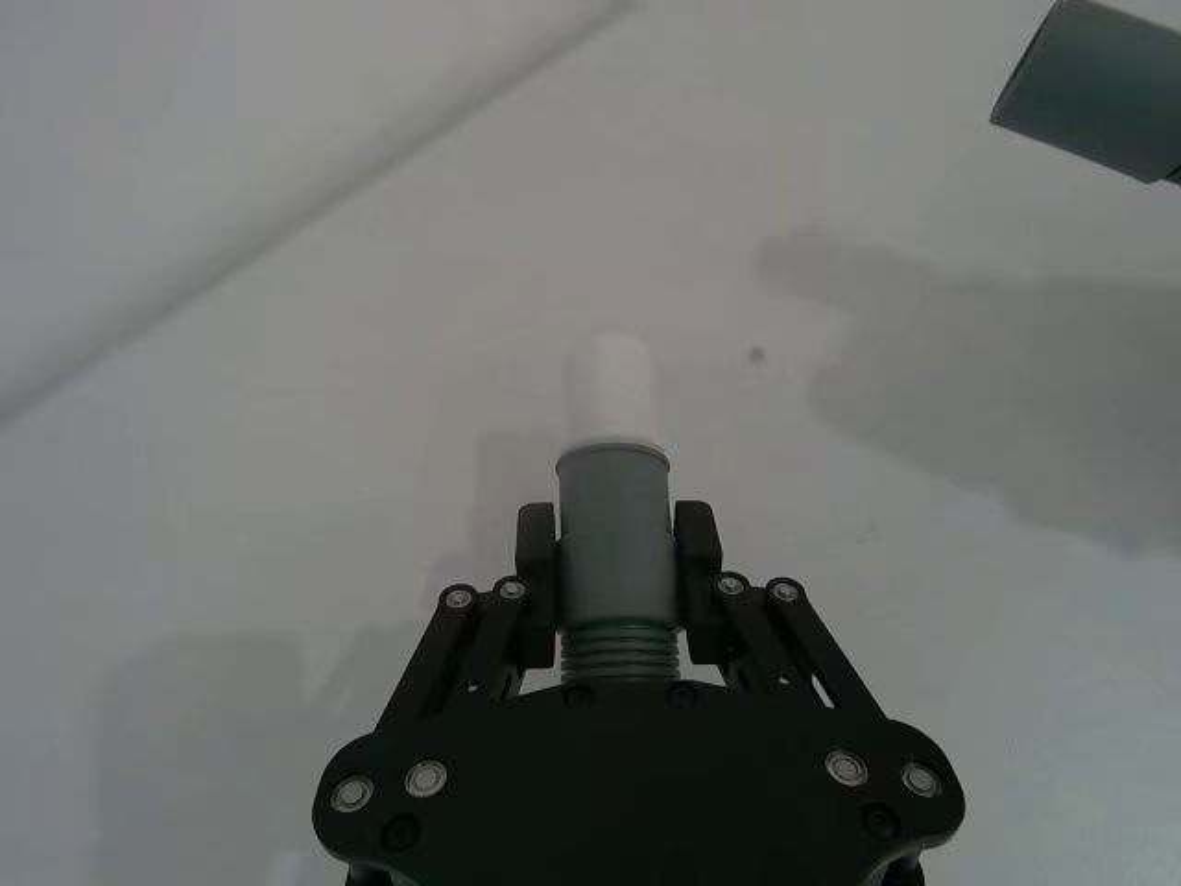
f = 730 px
Input: The smooth narrow cuff: how long in centimetres? Reply in plain English.
Output: It comes to about 3.6 centimetres.
Input: What does the smooth narrow cuff measure across in centimetres? Reply in plain English.
Output: Probably around 2.3 centimetres.
Input: If I'm looking through this camera, how far away is the smooth narrow cuff in centimetres? Reply in plain English.
Output: About 15.1 centimetres.
